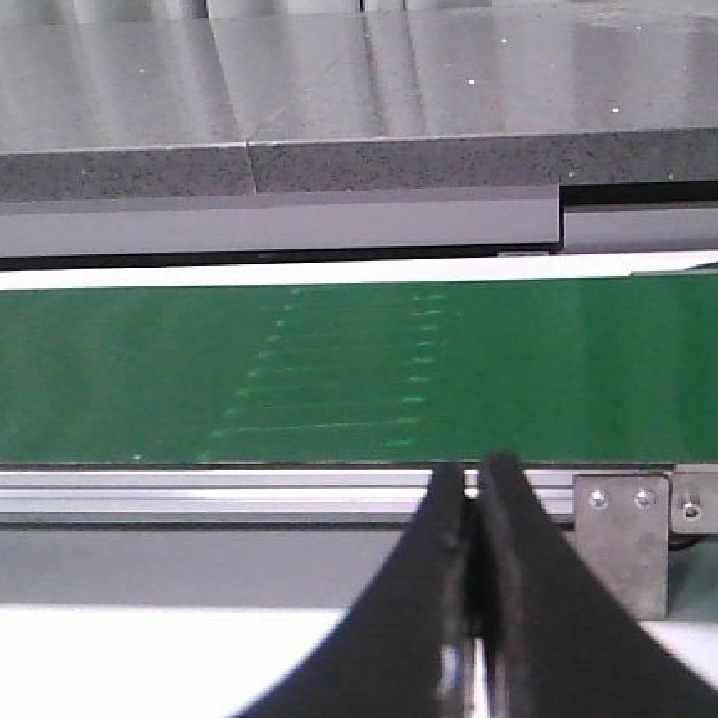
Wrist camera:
To bring the tool in line with the green conveyor belt at [668, 367], nudge it right.
The forward distance from the fingertips along the tool axis to the green conveyor belt at [668, 367] is 21.5 cm.
